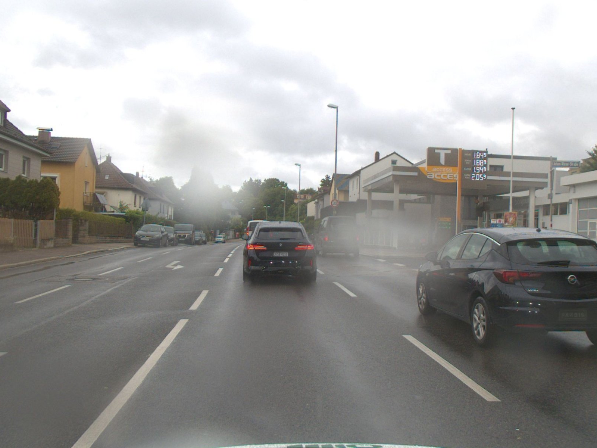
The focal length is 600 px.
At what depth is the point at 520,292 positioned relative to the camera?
270 inches

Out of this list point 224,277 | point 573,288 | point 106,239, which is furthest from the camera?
point 106,239

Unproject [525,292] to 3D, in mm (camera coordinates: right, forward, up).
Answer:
(2508, 6642, -716)

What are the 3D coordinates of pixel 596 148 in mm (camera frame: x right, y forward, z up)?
(4717, 9511, 1142)

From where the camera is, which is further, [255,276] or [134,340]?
[255,276]

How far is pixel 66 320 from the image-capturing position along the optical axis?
370 inches

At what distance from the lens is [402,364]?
6.60 meters

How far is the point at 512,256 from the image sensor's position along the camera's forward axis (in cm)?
695

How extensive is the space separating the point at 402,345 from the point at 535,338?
1.62 m

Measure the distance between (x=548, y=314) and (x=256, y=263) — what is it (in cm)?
844

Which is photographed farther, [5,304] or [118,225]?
[118,225]

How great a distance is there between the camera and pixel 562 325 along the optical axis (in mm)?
6184

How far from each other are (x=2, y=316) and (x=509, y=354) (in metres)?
7.69

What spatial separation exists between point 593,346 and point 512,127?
75.2 ft

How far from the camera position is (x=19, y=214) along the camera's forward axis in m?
30.0

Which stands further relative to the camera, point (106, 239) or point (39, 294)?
point (106, 239)

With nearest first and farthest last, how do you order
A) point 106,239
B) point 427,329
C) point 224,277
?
point 427,329
point 224,277
point 106,239

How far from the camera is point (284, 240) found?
47.5 ft

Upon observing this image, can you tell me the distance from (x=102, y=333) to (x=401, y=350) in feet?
13.3

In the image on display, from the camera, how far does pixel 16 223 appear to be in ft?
94.1

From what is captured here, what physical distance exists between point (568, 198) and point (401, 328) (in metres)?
31.8

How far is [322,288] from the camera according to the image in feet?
46.2

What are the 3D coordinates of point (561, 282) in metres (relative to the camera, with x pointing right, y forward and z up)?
(2.74, 6.26, -0.58)
